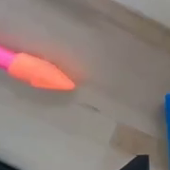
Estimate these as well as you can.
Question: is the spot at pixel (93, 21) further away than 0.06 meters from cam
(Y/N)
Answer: Y

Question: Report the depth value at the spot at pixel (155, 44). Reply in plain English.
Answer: In camera coordinates, the spot at pixel (155, 44) has a depth of 0.111 meters.

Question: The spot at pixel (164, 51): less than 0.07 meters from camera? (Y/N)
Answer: N

